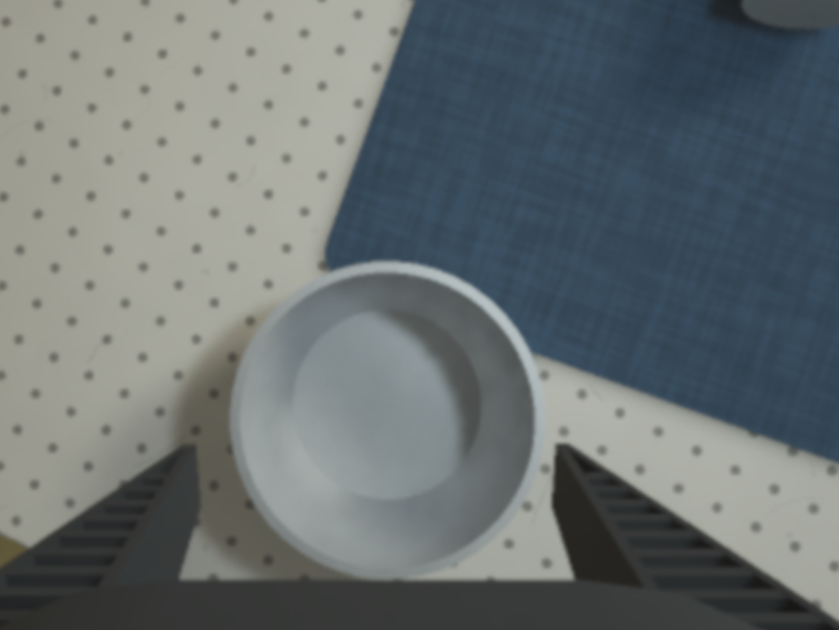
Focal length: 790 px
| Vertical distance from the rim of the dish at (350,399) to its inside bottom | 5.2 centimetres |
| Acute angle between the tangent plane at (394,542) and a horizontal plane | 78° |
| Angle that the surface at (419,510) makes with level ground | 62° |
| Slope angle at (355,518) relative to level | 66° |
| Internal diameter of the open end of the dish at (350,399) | 11.3 centimetres |
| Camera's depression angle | 88° |
